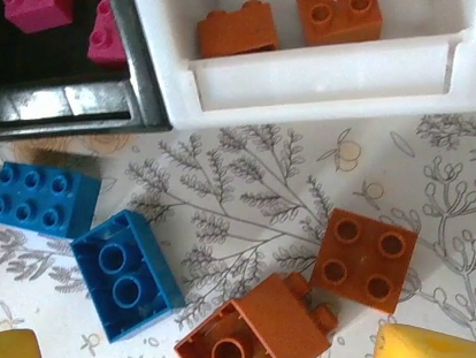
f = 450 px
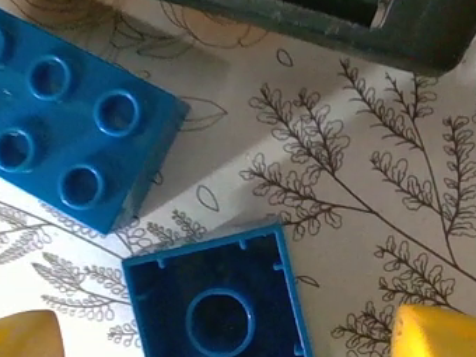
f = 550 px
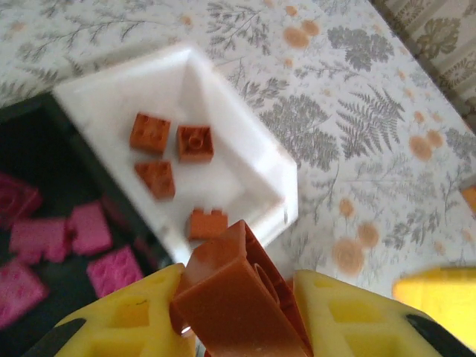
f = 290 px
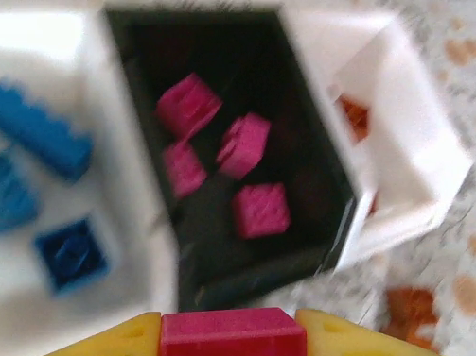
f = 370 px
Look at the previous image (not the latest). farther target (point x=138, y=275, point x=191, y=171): point x=191, y=171
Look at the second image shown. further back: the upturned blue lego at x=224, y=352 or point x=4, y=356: the upturned blue lego at x=224, y=352
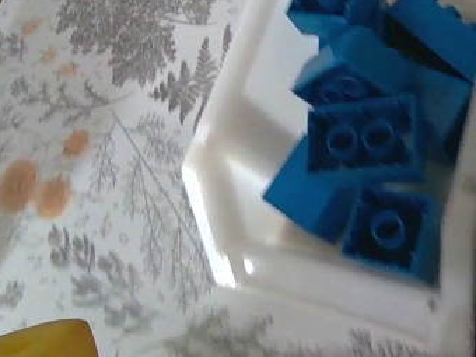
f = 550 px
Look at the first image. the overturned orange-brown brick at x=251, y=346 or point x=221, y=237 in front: the overturned orange-brown brick at x=251, y=346
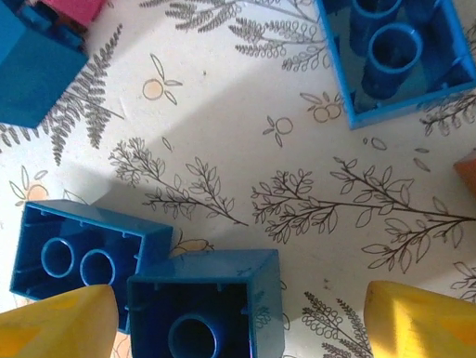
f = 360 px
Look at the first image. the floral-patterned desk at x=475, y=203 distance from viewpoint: 184 mm
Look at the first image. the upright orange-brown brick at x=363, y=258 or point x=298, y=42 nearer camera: the upright orange-brown brick at x=363, y=258
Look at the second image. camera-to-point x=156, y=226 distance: 129 mm
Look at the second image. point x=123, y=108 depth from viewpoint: 108 mm
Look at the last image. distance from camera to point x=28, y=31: 115 mm
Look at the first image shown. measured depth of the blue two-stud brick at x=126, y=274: 191 mm
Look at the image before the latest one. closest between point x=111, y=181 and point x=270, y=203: point x=270, y=203
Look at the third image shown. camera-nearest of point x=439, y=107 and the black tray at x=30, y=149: the black tray at x=30, y=149
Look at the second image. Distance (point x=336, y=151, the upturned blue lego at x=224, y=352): 50 mm
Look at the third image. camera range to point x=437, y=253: 350 mm
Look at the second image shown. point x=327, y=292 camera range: 126 mm
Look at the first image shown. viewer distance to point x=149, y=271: 191 mm
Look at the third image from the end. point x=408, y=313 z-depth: 283 mm
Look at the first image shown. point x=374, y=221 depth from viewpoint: 172 mm
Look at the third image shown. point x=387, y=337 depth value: 58 mm
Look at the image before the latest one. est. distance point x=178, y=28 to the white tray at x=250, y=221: 176 mm
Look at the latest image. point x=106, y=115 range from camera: 141 mm
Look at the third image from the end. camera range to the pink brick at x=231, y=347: 70 mm
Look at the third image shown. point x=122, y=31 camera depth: 323 mm
